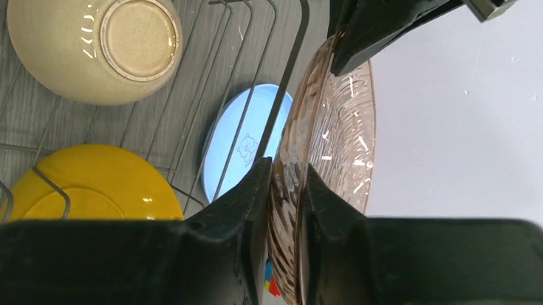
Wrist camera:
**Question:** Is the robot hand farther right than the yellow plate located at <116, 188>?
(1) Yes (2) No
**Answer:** 1

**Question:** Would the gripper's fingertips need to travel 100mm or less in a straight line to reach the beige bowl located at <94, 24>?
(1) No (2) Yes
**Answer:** 1

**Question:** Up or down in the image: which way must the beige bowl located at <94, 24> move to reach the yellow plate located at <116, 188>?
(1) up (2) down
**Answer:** 2

